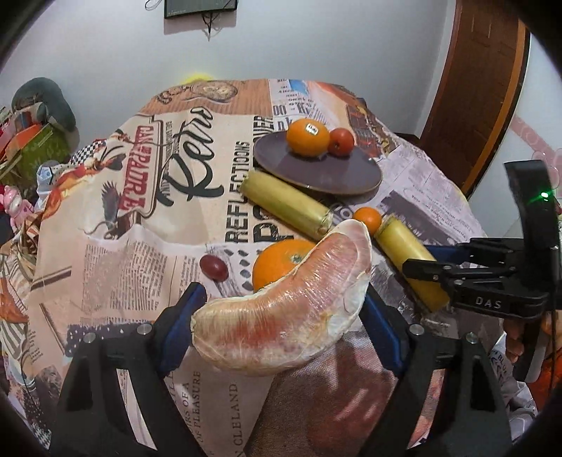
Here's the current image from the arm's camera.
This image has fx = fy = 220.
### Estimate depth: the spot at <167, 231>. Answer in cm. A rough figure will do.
I'd estimate 21 cm.

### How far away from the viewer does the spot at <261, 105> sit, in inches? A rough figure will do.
The spot at <261, 105> sits about 18 in away.

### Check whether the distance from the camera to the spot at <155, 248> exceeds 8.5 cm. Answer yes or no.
Yes.

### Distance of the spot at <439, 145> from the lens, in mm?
I'd estimate 1636 mm.

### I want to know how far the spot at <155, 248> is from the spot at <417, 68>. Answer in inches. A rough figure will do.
About 89 in.

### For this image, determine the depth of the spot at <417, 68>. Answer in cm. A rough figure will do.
The depth is 126 cm.

